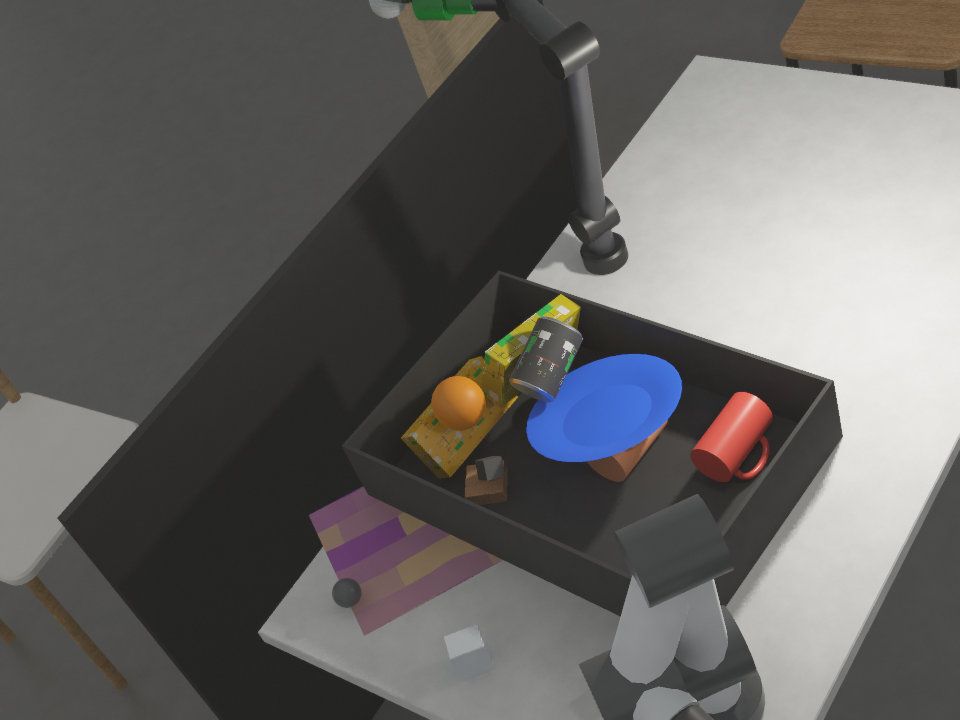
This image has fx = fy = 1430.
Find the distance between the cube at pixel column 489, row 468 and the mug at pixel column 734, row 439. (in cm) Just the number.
36
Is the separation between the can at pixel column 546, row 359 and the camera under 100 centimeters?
Nope.
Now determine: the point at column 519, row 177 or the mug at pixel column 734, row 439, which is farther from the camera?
point at column 519, row 177
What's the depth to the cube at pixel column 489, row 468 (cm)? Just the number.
210
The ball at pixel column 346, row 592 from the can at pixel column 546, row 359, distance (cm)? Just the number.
44
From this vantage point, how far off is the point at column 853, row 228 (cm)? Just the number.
233
